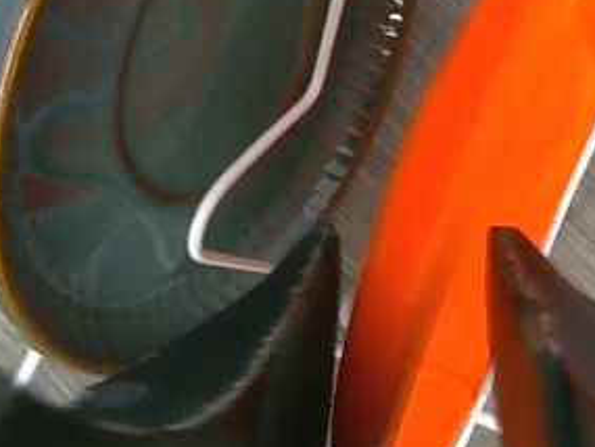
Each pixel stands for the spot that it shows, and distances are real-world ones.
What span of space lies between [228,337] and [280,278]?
2.2 centimetres

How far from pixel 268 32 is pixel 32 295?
75 millimetres

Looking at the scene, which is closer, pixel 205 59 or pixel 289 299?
pixel 289 299

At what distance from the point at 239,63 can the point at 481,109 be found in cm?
7.6

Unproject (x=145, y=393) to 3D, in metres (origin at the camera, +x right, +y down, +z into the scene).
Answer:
(-0.013, 0.015, 0.080)

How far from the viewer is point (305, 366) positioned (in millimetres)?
106

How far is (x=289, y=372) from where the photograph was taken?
9.4 cm

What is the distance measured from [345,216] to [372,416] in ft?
0.382

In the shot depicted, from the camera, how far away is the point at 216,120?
0.180 m

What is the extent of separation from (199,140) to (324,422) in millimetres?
76

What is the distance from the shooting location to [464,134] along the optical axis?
0.116 meters

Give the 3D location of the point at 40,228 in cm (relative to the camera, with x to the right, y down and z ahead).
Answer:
(-4.1, 0.0, 14.3)

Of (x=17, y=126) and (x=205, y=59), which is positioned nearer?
(x=17, y=126)

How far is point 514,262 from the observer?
0.120 meters

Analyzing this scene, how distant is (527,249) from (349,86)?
0.102 m

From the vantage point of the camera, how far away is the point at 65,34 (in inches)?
5.14

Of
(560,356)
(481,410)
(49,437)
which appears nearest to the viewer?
(49,437)

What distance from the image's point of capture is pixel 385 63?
0.732 ft

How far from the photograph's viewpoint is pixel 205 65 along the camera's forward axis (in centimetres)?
16.9

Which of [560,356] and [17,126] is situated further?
[17,126]

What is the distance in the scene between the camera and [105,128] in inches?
5.95

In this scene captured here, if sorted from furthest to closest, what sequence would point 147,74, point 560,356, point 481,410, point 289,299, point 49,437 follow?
point 481,410 → point 147,74 → point 289,299 → point 560,356 → point 49,437

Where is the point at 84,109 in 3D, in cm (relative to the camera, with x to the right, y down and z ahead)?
(-3.5, -1.9, 14.4)
